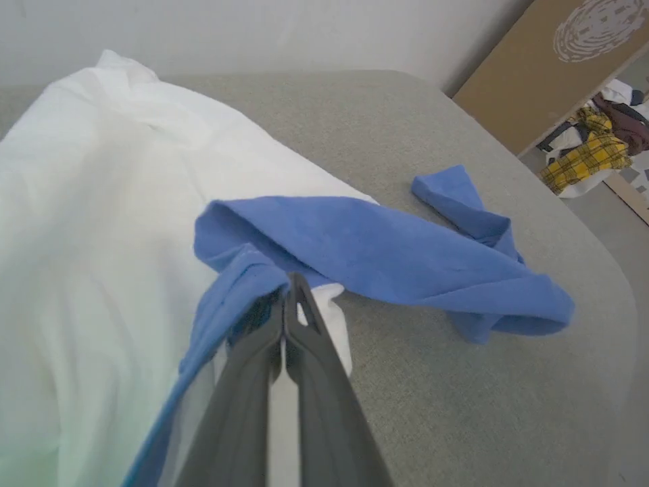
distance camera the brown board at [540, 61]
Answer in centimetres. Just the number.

80.5

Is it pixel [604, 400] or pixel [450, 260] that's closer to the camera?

pixel [450, 260]

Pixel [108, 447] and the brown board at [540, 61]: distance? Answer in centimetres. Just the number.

103.9

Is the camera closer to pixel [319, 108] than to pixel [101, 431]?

no

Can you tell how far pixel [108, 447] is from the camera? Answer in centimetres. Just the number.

11.8

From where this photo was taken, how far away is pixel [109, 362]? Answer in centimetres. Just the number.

13.3

